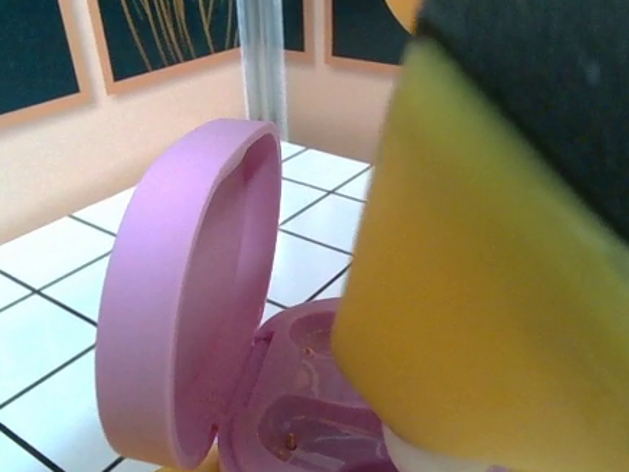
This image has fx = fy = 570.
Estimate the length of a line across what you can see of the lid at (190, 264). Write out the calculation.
Physical size ≈ 4.3 cm
Opposite edges: (151, 461), (219, 120)
Size in the image = √((219 - 151)² + (461 - 120)²) = 348 px
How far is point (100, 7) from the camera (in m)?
0.576
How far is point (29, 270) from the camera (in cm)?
50.8
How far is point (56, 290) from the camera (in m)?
0.483
